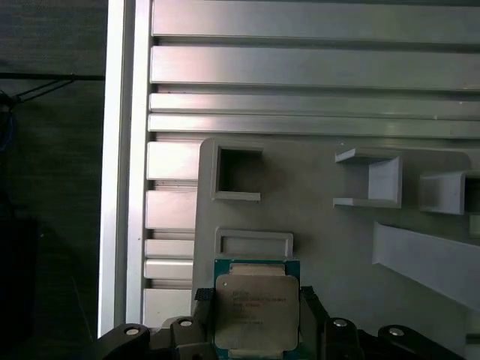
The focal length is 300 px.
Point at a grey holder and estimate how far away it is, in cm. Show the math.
Pixel: (382, 193)
Edge pixels: (367, 206), (369, 149)
Size in the image = sqrt((369 - 367)^2 + (206 - 149)^2) = 57 px
Actual size ≈ 3.8 cm
Depth = focal length * actual size / size in the image = 300 * 3.8 / 57 = 20.0 cm
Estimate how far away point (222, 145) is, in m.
0.198
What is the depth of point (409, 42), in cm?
24.6
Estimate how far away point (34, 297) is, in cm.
107.5
